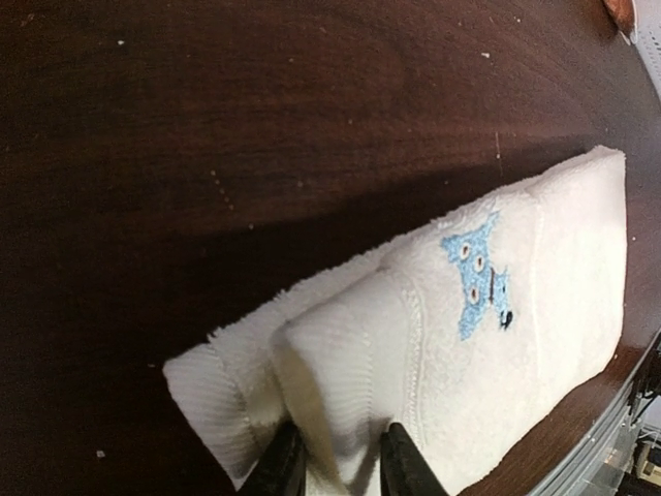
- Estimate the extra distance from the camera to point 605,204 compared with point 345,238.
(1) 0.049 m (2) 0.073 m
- 1
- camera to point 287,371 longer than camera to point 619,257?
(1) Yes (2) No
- 2
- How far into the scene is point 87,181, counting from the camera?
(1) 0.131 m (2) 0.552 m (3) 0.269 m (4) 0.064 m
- 4
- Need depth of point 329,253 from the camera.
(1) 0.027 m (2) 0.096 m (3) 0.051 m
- 2
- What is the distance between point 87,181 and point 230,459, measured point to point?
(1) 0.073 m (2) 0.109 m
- 1
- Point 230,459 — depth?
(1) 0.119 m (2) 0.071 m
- 2
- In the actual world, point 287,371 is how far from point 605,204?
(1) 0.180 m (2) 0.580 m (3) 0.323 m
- 1
